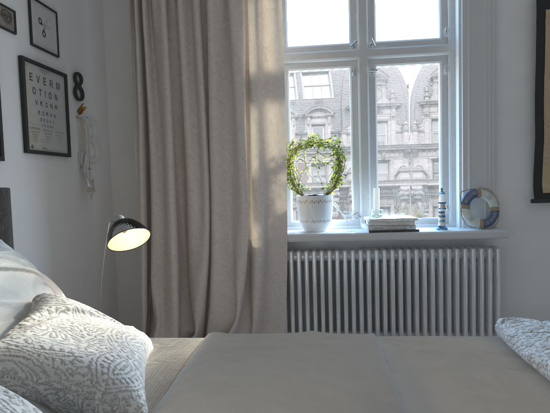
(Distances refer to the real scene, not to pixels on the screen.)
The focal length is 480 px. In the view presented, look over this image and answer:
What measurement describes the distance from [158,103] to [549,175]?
2.20 metres

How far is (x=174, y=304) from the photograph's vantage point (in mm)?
2555

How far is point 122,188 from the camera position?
2912 mm

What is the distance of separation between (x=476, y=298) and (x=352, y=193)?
914mm

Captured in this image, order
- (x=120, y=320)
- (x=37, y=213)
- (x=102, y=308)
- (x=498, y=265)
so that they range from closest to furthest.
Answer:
(x=37, y=213) < (x=498, y=265) < (x=102, y=308) < (x=120, y=320)

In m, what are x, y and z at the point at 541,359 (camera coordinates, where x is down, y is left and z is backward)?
(0.35, -0.64, -1.14)

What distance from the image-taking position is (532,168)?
2.67 meters

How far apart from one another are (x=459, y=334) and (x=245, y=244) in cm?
128

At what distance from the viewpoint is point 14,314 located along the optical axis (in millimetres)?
1310

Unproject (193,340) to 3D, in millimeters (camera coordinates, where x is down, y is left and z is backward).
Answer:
(412, 270, -1572)

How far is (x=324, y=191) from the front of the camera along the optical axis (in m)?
2.91

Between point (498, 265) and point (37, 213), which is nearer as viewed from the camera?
point (37, 213)

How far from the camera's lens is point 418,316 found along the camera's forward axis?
264 cm

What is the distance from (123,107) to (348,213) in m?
1.50

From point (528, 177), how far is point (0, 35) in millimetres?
2692

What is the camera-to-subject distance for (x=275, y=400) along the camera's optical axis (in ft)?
2.99

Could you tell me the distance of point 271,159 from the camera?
260 centimetres

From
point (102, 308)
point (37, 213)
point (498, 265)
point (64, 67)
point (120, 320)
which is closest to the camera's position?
point (37, 213)

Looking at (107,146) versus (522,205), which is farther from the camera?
(107,146)

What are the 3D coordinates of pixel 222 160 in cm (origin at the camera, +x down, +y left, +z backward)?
(-30, 29, -259)

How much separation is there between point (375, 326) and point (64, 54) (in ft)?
7.19

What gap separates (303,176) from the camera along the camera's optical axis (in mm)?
2921

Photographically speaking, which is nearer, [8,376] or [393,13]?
[8,376]
